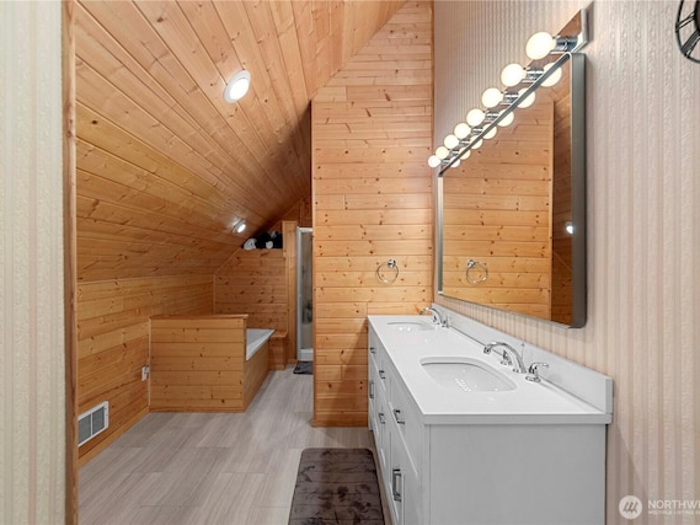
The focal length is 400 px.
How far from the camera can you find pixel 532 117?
156cm

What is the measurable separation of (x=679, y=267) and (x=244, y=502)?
6.99 ft

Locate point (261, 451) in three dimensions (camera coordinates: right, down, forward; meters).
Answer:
(-0.58, 1.25, 2.62)

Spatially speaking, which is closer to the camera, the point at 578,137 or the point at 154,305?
the point at 578,137

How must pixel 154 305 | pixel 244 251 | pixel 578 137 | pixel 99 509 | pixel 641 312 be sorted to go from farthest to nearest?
1. pixel 244 251
2. pixel 154 305
3. pixel 99 509
4. pixel 578 137
5. pixel 641 312

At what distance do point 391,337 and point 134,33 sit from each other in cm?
170

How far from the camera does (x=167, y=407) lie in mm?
3338

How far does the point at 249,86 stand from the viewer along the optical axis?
2096 mm

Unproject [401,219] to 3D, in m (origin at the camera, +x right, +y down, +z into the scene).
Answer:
(0.39, -0.33, 3.09)

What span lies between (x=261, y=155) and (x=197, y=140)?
91 centimetres

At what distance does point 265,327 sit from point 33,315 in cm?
464

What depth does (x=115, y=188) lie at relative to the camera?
1.98 m

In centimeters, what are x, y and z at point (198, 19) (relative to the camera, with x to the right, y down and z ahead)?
(-57, -91, 149)

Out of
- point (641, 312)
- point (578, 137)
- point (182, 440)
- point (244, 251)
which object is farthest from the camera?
point (244, 251)

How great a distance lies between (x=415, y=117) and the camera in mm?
3106

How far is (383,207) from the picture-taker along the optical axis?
10.1 ft

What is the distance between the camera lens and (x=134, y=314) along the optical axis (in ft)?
10.3

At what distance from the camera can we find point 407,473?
1.34m

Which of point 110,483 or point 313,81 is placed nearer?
point 110,483

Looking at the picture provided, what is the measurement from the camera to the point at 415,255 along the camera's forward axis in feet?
10.2

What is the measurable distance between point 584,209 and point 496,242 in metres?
0.67

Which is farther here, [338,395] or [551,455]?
[338,395]

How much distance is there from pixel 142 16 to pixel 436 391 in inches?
60.2
